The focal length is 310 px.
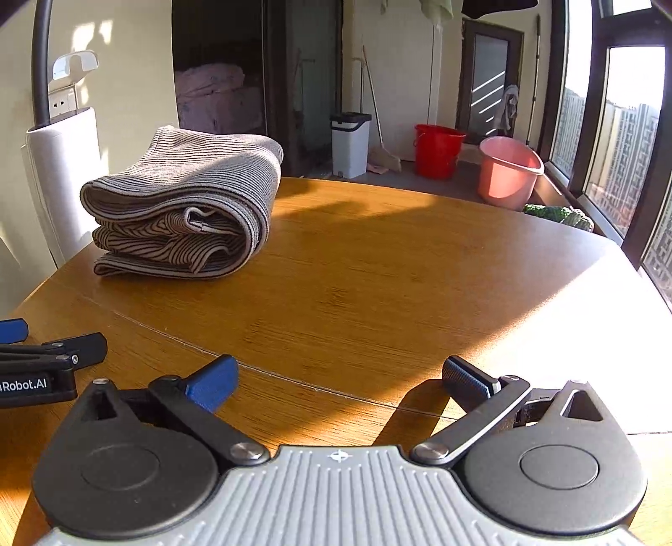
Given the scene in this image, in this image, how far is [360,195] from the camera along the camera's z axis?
0.331 metres

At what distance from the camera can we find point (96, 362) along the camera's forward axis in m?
0.144

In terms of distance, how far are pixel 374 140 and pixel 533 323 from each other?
6.806 ft

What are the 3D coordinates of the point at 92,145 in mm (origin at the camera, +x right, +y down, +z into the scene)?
(-320, -181, 273)

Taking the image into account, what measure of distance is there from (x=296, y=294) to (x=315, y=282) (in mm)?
17

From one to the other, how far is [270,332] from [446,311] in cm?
11.0

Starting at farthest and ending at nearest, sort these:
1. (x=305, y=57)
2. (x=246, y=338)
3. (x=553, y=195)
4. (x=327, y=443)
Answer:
(x=305, y=57) → (x=553, y=195) → (x=246, y=338) → (x=327, y=443)

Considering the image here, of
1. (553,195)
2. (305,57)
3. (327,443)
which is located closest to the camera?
(327,443)

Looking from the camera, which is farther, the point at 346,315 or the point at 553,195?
the point at 553,195

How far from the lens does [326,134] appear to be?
212.8 centimetres

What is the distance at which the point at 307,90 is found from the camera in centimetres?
192.2

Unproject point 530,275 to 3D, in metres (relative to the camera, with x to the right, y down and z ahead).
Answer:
(0.155, -0.009, 0.223)

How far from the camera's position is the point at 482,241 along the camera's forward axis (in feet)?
0.856

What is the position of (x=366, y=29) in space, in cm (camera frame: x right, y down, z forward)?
(16.4, -176.0, 159.6)

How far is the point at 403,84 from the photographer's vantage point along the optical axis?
5.923 ft

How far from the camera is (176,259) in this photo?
0.205 metres

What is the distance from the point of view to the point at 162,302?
19.4 cm

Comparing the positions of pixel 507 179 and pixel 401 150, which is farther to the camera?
pixel 401 150

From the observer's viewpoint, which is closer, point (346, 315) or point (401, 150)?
point (346, 315)

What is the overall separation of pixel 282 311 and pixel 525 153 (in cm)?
206.1

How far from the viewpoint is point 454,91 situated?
1784 mm

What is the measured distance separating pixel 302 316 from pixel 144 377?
0.337 feet

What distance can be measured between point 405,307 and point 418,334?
2.3cm
